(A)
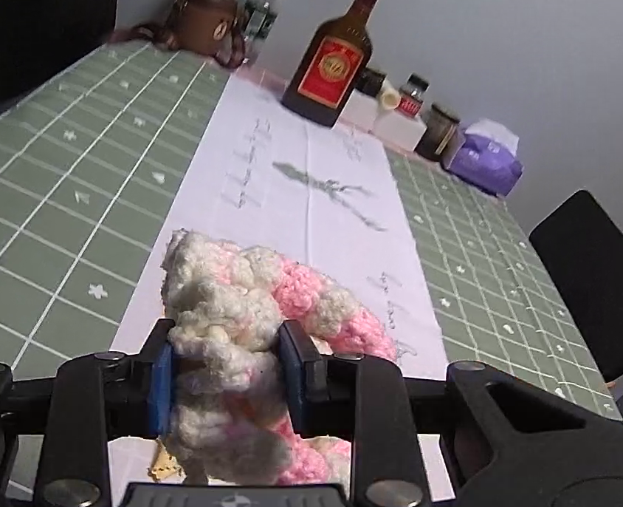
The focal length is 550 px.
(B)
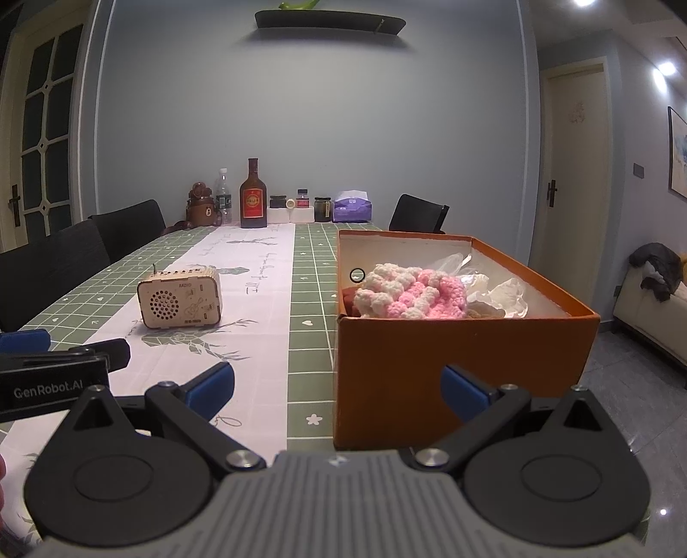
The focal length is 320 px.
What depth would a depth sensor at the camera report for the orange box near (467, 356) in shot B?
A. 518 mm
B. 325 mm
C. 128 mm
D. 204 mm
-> D
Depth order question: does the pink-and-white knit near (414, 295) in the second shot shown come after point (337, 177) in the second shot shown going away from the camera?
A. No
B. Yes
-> A
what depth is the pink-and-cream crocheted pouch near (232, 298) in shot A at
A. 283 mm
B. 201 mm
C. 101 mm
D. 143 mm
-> D
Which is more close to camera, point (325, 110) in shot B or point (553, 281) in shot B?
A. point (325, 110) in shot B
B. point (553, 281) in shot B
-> A
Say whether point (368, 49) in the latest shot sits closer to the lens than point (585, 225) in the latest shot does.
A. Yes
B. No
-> A
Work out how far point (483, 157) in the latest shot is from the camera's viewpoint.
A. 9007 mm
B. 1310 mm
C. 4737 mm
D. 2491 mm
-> B
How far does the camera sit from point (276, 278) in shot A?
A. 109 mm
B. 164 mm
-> B
